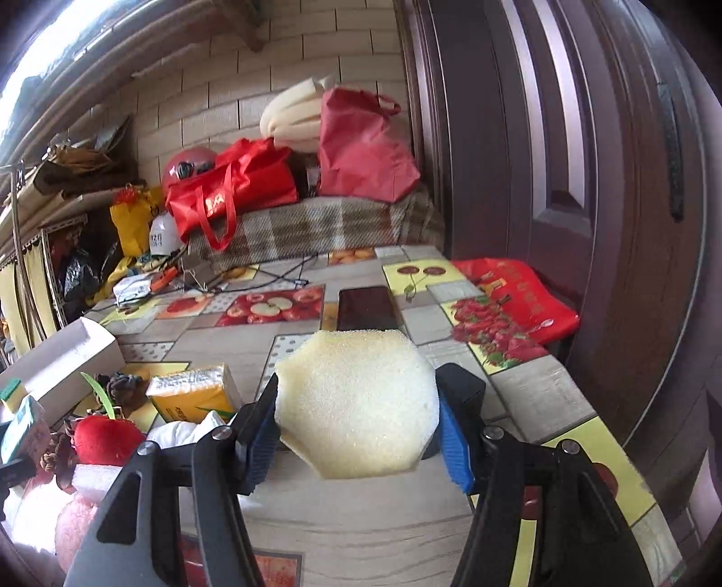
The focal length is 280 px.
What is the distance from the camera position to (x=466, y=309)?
0.341 meters

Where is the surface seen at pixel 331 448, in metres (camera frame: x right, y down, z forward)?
(-0.010, 0.051, 0.090)

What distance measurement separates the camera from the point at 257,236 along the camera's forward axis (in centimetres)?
71.7

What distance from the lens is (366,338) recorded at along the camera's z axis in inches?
4.66

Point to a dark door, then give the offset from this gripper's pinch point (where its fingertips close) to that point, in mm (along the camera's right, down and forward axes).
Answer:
[564,181], offset (429, -297, 290)

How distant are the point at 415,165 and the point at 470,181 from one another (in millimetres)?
161

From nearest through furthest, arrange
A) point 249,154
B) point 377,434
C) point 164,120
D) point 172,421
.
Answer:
1. point 377,434
2. point 172,421
3. point 249,154
4. point 164,120

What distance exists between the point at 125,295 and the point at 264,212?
436mm

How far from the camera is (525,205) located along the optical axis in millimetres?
588

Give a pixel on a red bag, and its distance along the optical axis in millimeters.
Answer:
(519,297), 549 millimeters

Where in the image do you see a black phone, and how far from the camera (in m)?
(367, 309), 0.371 m

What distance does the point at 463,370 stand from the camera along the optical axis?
0.646 feet

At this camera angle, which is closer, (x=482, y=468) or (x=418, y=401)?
(x=482, y=468)

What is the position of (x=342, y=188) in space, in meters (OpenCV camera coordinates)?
(-0.041, -0.304, 0.677)

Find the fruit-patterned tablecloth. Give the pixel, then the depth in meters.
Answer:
[532,392], 0.196 meters

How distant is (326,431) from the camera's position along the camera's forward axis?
0.093 metres

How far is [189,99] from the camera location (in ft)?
2.531

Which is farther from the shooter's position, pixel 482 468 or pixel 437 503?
pixel 437 503

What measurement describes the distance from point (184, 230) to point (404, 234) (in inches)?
24.54

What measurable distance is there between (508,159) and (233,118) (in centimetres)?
100.1

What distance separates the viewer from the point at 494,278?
2.046 feet

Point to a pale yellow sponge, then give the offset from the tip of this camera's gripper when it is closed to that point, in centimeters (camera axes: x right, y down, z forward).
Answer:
(357, 402), offset (-0.1, -0.1, -3.2)
